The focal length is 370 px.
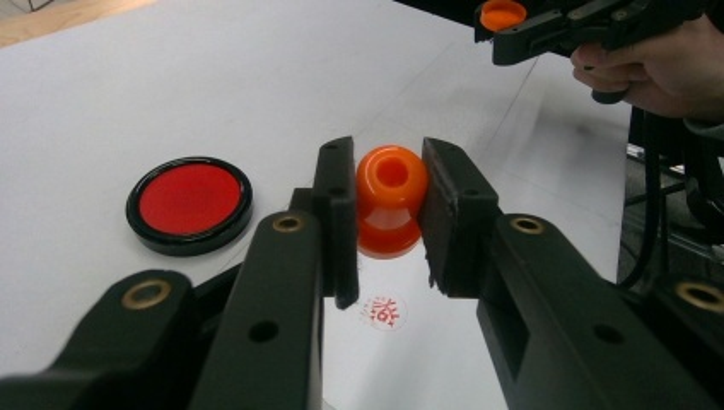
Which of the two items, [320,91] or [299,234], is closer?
[299,234]

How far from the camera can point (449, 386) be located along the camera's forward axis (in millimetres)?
170

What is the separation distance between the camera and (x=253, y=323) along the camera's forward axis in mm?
49

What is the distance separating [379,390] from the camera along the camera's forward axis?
0.544ft

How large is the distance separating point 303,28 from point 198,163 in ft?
0.818

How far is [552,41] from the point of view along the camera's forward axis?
222mm

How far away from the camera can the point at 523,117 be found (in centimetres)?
34.0

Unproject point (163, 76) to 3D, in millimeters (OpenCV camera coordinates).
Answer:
(-169, -110, 314)

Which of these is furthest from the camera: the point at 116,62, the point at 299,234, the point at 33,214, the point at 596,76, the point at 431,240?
the point at 116,62

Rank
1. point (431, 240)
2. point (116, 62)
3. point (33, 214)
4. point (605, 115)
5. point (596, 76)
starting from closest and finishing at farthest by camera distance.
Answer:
point (431, 240)
point (33, 214)
point (596, 76)
point (116, 62)
point (605, 115)

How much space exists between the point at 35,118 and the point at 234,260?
193 millimetres

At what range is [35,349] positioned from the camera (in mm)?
160

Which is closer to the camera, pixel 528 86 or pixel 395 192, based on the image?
pixel 395 192

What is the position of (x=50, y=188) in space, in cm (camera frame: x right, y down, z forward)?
(-18.5, -0.9, 21.9)

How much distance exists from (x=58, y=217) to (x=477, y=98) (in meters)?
0.334

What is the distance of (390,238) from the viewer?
99 mm

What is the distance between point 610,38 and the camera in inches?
8.36

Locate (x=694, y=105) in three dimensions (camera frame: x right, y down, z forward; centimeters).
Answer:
(23.9, -7.1, 26.3)

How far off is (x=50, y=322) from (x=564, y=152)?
14.08 inches

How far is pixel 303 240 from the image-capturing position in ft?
0.220

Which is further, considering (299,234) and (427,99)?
(427,99)

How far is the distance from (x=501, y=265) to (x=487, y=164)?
233 millimetres

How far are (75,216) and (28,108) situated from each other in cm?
12.3
